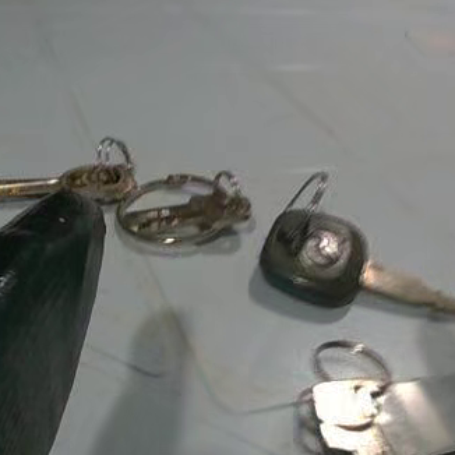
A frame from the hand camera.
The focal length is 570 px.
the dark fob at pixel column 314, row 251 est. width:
3.2 cm
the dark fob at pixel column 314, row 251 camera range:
18.3 cm
